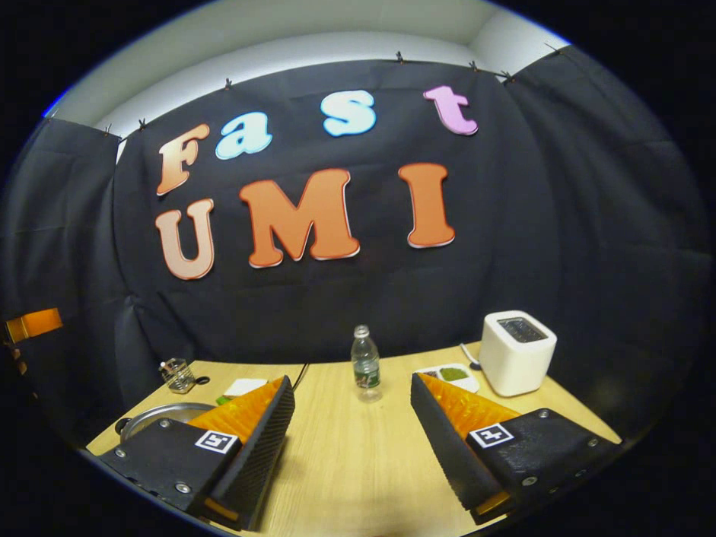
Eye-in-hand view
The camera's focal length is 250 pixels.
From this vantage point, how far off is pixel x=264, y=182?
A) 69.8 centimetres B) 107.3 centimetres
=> A
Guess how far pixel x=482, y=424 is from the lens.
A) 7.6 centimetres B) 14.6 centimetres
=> A
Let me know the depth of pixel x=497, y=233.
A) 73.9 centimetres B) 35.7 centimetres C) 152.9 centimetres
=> A
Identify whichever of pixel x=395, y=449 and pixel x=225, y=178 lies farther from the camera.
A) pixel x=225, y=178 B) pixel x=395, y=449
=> A
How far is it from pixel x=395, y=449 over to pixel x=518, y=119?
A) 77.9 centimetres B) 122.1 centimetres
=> B
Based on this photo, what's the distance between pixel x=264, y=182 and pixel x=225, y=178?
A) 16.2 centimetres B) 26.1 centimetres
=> A
